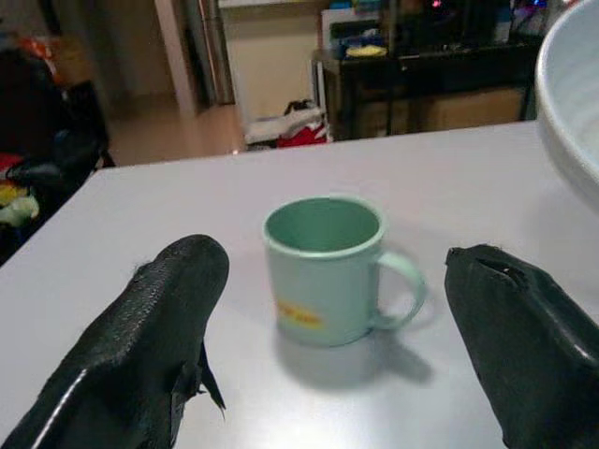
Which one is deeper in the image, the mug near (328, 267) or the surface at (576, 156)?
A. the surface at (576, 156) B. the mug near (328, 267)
B
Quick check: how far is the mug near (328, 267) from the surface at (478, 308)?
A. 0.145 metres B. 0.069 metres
A
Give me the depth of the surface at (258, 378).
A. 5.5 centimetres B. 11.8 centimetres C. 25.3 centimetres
C
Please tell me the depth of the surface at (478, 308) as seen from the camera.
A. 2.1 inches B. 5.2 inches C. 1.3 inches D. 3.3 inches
D
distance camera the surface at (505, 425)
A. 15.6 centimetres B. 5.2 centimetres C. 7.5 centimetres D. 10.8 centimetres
C
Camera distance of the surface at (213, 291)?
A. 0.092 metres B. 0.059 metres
A
